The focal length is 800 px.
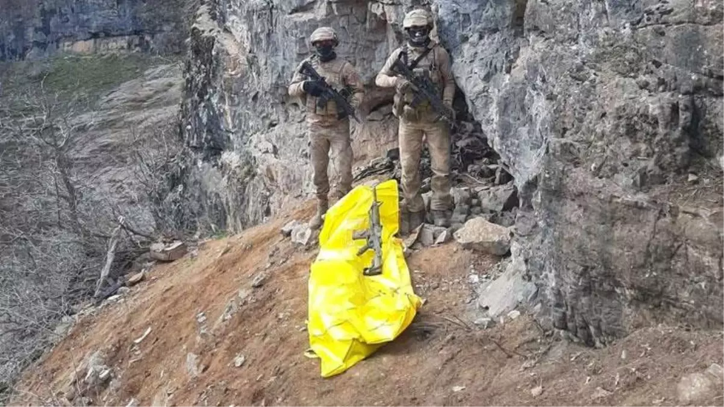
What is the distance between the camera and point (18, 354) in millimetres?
7781

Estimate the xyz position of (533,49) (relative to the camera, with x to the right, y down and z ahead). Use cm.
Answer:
(105, -95, 489)

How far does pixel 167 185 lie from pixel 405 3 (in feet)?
23.9

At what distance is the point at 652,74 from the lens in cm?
374

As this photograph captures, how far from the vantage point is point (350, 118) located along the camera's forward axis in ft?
29.5

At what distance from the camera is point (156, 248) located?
896 centimetres

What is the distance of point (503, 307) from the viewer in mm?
4945

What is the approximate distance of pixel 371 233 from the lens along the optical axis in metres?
5.76

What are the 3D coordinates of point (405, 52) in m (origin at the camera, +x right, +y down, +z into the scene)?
(0.34, -1.17, 6.15)

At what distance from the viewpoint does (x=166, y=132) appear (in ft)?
55.9

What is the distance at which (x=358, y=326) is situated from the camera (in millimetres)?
4836

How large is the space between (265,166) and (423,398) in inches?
255

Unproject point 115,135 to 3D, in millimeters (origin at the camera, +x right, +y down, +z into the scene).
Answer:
(-7291, -2012, 23562)

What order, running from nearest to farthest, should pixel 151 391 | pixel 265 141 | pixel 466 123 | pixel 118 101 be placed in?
1. pixel 151 391
2. pixel 466 123
3. pixel 265 141
4. pixel 118 101

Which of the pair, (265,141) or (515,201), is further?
(265,141)

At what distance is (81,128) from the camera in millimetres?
22828

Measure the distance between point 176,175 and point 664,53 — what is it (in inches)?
427

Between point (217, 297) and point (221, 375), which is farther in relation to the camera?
point (217, 297)

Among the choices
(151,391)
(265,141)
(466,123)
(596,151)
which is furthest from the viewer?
(265,141)

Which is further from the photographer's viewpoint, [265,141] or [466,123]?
[265,141]

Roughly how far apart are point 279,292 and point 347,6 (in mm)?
3974

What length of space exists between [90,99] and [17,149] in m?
7.31

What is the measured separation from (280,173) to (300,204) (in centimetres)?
134
